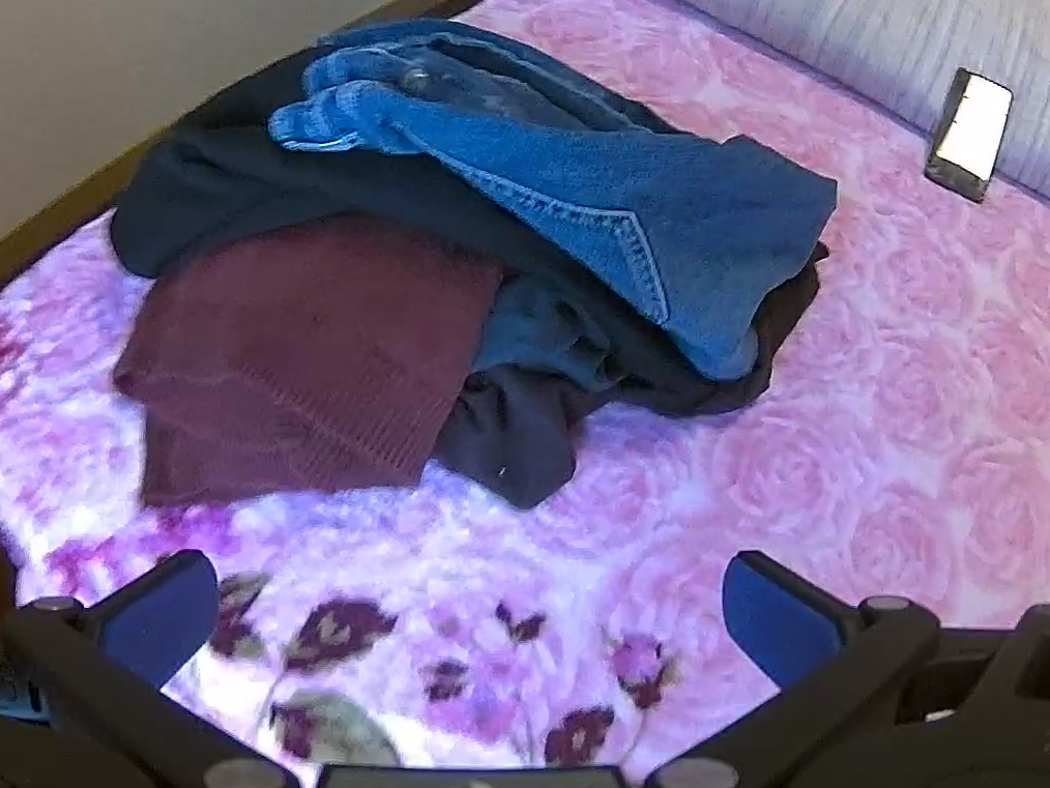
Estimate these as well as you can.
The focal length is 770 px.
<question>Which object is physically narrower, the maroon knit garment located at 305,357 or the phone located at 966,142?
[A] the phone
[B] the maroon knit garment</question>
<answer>A</answer>
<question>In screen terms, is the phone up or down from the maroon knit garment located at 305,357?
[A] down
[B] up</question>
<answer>B</answer>
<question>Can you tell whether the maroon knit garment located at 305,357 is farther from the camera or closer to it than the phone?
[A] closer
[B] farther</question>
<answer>A</answer>
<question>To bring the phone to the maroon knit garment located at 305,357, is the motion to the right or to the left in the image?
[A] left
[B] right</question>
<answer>A</answer>
